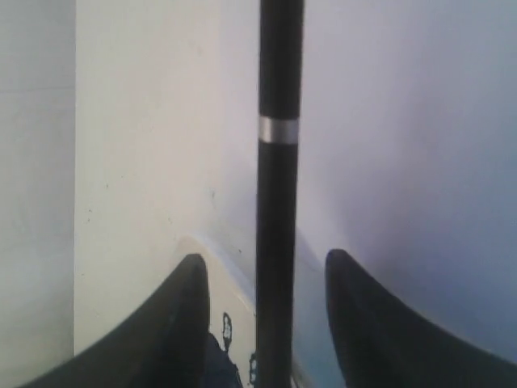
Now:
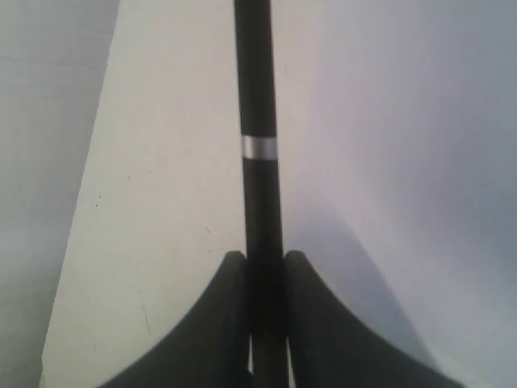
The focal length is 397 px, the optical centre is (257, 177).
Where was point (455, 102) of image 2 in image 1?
[318, 52]
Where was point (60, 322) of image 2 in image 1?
[81, 338]
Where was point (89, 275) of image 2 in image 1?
[94, 288]
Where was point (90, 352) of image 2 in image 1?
hidden
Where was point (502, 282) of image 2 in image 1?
[376, 210]
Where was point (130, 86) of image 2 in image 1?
[95, 99]
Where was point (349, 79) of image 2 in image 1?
[244, 50]
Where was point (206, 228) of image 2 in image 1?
[169, 219]
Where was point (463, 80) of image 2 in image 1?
[320, 30]
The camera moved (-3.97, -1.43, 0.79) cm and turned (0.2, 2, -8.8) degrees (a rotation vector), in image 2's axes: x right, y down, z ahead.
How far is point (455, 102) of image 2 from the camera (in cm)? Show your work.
In image 1: (318, 52)
Lens distortion: small
Without the rotation = (318, 52) rotated by (-0.2, -2, 8.8) degrees = (322, 64)
Disparity in x = 322 - 455 = -133 px
Pixels from centre = 322 - 257 = 65 px
Depth = (focal length * move right - pixels from centre * move ahead) / disparity = (397 * (-3.97) - 65 * 0.79) / (-133) = (-1576.09 - 51.35) / (-133) = -1627.44 / (-133) = 12.2 cm
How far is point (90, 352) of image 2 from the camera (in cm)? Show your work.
In image 1: hidden, so can't triangulate
Depth by eye ~ 53.4 cm
